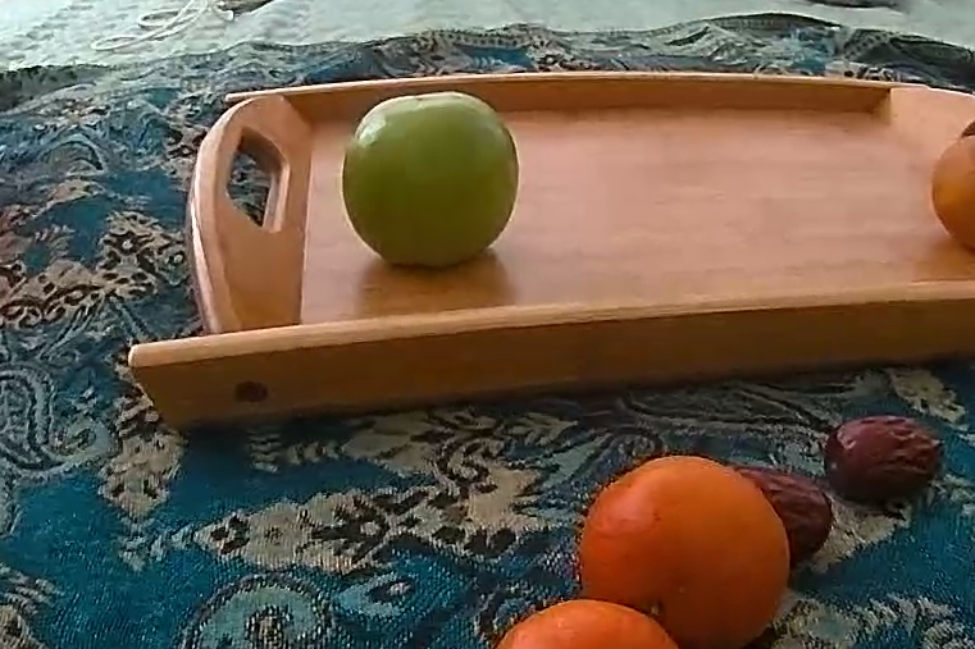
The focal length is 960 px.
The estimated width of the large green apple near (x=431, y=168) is 0.054 m.
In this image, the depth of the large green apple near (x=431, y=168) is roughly 0.274 m.
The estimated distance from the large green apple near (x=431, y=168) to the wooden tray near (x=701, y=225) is 0.108 m.
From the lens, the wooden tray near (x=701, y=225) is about 0.338 m away.
